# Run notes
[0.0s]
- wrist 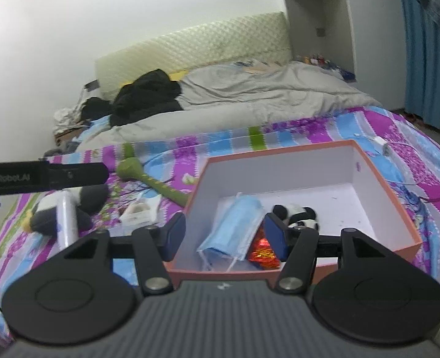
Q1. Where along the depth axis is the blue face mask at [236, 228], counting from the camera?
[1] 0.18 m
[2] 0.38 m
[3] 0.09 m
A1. [2] 0.38 m

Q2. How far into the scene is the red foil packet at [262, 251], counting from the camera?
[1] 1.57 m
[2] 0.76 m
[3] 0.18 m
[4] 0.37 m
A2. [4] 0.37 m

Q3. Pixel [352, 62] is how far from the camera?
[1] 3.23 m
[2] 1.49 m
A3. [2] 1.49 m

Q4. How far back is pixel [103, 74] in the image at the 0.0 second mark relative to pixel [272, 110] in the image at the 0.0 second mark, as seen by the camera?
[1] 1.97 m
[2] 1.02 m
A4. [2] 1.02 m

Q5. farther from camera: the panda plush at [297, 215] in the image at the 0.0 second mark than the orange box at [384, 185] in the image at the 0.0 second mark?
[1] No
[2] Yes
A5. [2] Yes

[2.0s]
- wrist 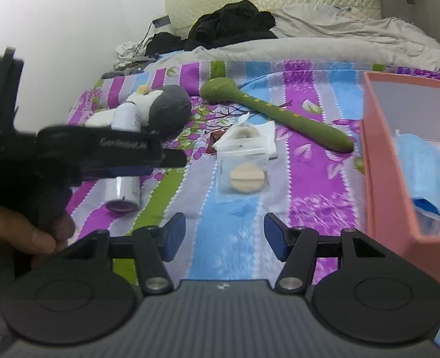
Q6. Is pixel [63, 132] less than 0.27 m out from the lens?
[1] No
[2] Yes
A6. [2] Yes

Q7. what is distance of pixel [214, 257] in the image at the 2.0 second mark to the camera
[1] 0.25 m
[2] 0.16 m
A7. [1] 0.25 m

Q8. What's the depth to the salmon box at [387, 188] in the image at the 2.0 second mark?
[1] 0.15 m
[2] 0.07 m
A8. [1] 0.15 m

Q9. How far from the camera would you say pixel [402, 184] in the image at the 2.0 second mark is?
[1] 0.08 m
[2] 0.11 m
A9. [2] 0.11 m

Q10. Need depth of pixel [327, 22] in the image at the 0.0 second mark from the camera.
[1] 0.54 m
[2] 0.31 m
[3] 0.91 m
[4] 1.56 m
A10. [4] 1.56 m

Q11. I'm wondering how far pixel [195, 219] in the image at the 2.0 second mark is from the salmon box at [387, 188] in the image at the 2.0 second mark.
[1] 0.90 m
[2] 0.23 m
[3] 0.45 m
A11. [2] 0.23 m

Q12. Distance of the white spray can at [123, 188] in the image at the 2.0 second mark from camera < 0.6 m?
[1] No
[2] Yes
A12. [2] Yes

